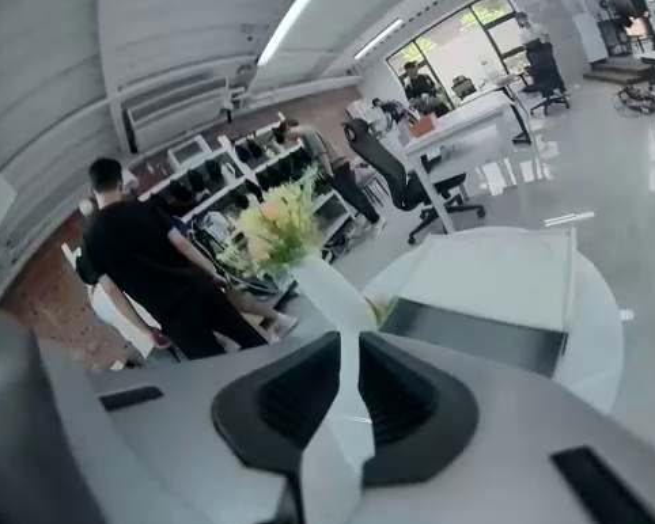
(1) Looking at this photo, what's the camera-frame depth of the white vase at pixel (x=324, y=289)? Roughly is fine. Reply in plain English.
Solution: Around 0.3 m.
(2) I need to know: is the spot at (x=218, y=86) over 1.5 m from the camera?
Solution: Yep
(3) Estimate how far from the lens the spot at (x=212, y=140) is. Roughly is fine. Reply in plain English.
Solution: 2.5 m.
